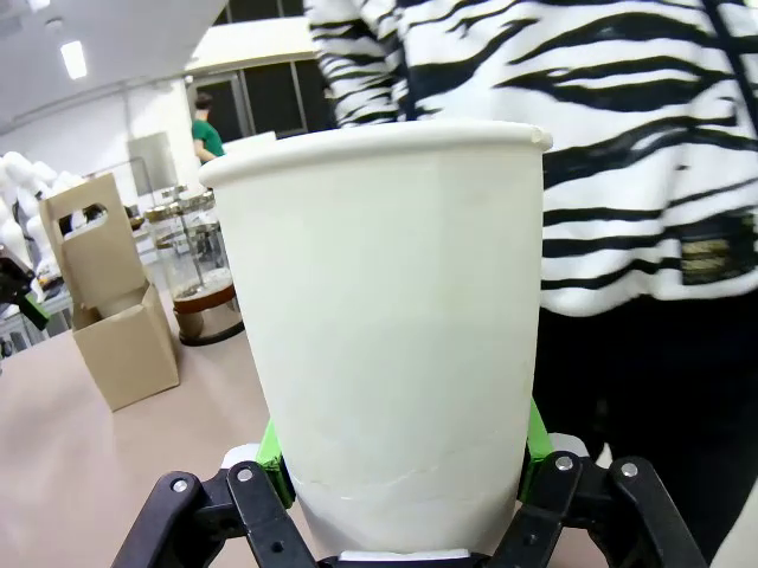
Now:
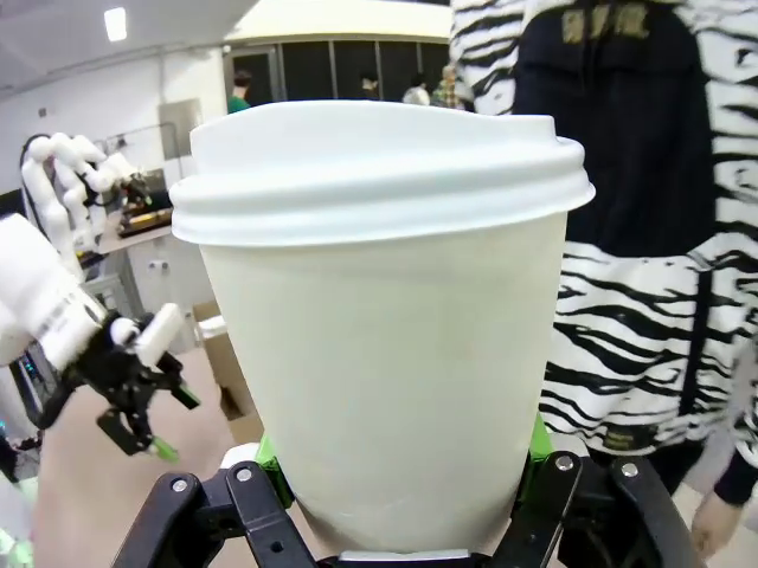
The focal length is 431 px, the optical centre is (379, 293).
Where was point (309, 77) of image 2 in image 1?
[274, 100]
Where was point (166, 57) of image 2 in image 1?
[130, 93]
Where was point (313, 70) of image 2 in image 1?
[277, 92]
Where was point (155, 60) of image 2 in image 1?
[119, 97]
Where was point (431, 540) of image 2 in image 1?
moved
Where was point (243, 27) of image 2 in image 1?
[201, 56]
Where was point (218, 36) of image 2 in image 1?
[178, 66]
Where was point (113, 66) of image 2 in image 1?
[78, 107]
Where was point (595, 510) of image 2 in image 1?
on the gripper
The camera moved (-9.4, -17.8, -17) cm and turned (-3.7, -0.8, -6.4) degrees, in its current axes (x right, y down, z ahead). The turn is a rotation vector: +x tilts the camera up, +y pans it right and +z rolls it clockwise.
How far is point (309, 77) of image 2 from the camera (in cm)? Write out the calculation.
Match in image 1: (274, 100)
Lens distortion: too large to triangulate
Estimated depth ≈ 577.3 cm
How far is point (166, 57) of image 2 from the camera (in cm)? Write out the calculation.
Match in image 1: (130, 93)
Lens distortion: too large to triangulate
Estimated depth ≈ 494.4 cm
